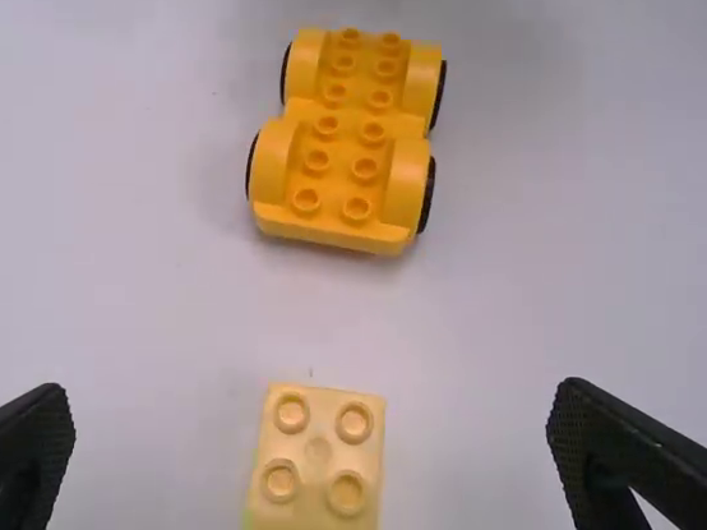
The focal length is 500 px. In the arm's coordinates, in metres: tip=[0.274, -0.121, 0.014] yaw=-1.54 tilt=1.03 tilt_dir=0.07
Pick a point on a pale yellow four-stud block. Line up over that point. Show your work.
Pale yellow four-stud block: pixel (317, 460)
Where the gripper would land: (323, 442)
Gap right in the picture ≈ -0.002 m
Gap up in the picture ≈ -0.004 m
Picture right, in the arm's axes = (cos(yaw), sin(yaw)) = (cos(-1.54), sin(-1.54)) = (0.031, -1.000)
Picture up, in the arm's axes = (-sin(yaw), cos(yaw)) = (1.000, 0.031)
Move = gap right · picture right + gap up · picture up = -0.002 · (0.031, -1.000) + (-0.004) · (1.000, 0.031) = (-0.004, 0.002) m
Goal = tip + move = (0.274, -0.121) + (-0.004, 0.002) = (0.270, -0.119) m
Length of the move = √((-0.004)² + 0.002²) = 0.004 m
Lined up already (within 0.02 m)? 0.004 < 0.02, so yes
